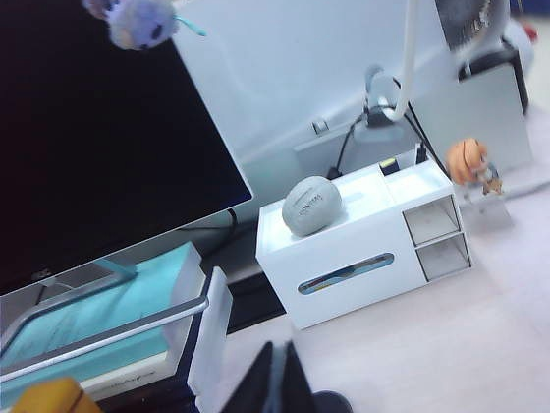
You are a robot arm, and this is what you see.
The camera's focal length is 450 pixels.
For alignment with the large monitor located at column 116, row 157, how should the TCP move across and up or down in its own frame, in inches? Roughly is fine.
8 in to the left, 6 in down
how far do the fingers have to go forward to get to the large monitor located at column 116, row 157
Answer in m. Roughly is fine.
0.35 m
